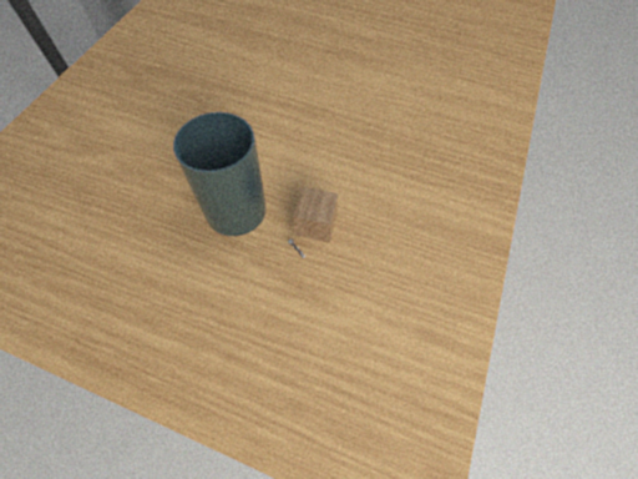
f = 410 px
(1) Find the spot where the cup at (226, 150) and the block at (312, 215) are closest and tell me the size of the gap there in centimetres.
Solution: ~5.1 centimetres
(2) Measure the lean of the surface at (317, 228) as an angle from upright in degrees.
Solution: ~0°
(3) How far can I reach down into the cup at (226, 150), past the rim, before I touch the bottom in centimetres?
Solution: ~14.5 centimetres
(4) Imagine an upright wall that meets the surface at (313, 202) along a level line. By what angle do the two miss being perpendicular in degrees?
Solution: ~0°
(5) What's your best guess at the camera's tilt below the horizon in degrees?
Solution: ~60°
